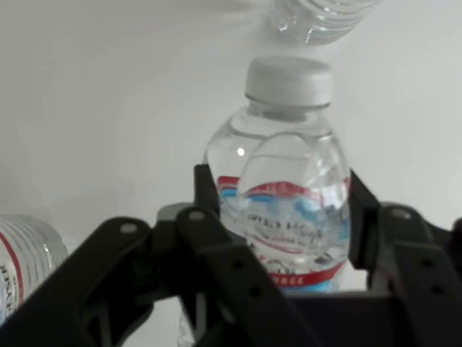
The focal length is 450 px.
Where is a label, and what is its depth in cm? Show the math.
Position in the image: (290, 222)
Endpoints: (235, 232), (348, 237)
Size in pixels = sqrt((348 - 235)^2 + (237 - 232)^2) = 113 px
True size ≈ 3.6 cm
Distance from the camera = focal length * true size / size in pixels = 450 * 3.6 / 113 = 14.3 cm
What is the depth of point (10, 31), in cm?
29.4
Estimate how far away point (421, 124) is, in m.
0.30
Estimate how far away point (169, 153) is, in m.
0.29
